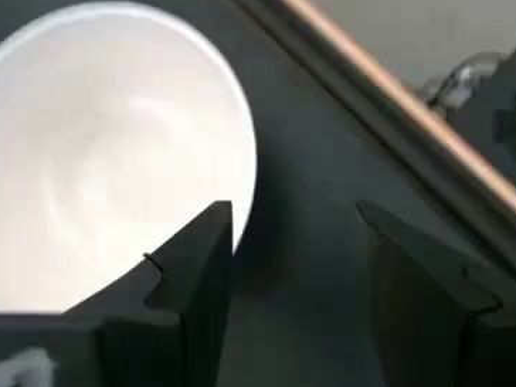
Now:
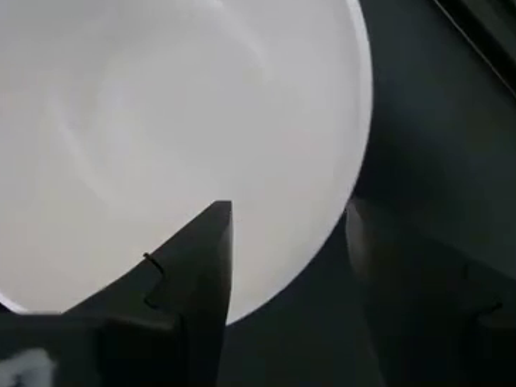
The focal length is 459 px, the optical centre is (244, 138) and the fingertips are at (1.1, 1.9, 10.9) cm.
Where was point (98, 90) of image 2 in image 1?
[79, 175]
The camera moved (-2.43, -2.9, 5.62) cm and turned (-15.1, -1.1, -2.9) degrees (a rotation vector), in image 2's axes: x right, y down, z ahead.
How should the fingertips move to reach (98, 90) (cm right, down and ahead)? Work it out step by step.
Match in image 1: (79, 175)
Lens distortion: small
Corrected for the turn = (79, 175) rotated by (15.1, 1.1, 2.9) degrees = (88, 45)
Disparity in y = 45 - 90 = -45 px
Pixels from centre = 45 - 138 = -93 px
Depth = (focal length · move down - pixels from centre · move ahead) / disparity = (459 · (-2.9) - (-93) · 5.62) / (-45) = (-1331.1 - (-522.66)) / (-45) = -808.44 / (-45) = 18.0 cm
Right of the camera = (x - centre x) · depth / focal length = (98 - 244) · 18.0 / 459 = -5.7 cm
Down from the camera = (y - centre y) · depth / focal length = (90 - 138) · 18.0 / 459 = -1.9 cm
Offset = (right, down, depth) - fingertips = (-5.7, -1.9, 18.0) - (1.1, 1.9, 10.9) = (-6.8, -3.8, 7.1) cm
Between the fingers? no
